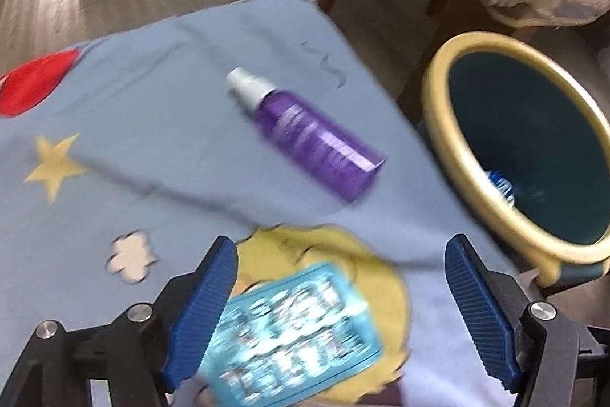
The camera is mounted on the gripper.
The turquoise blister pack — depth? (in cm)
16.4cm
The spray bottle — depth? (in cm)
21.9cm
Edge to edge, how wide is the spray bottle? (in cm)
3.6cm
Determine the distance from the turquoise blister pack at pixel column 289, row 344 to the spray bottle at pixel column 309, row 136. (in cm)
12.4cm
